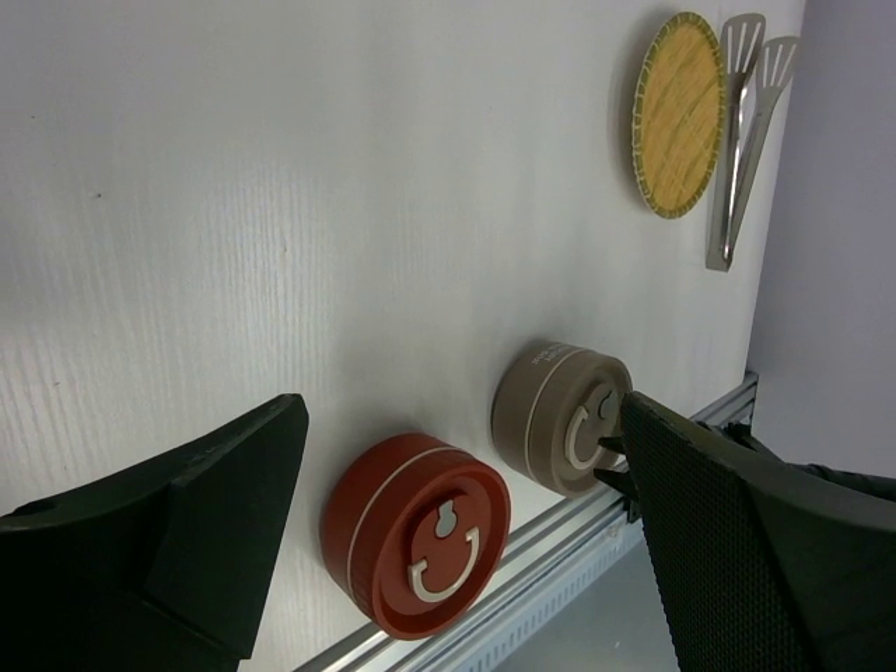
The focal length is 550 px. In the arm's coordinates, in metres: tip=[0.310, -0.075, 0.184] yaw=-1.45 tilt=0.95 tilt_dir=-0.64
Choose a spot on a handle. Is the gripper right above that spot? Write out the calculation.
Handle: pixel (415, 570)
Going straight down, the gripper lands at: (225, 318)
Offset right in the image ≈ 0.073 m
Offset up in the image ≈ -0.153 m
Image right, in the arm's axes = (cos(yaw), sin(yaw)) = (cos(-1.45), sin(-1.45)) = (0.121, -0.993)
Image up, in the arm's axes = (-sin(yaw), cos(yaw)) = (0.993, 0.121)
Move = offset right × image right + offset up × image up = 0.073 × (0.121, -0.993) + (-0.153) × (0.993, 0.121) = (-0.143, -0.091) m
Goal = tip + move = (0.310, -0.075) + (-0.143, -0.091) = (0.167, -0.166) m
Length of the move = √((-0.143)² + (-0.091)²) = 0.169 m
Lined up (within 0.02 m)? 0.169 ≥ 0.02, so no
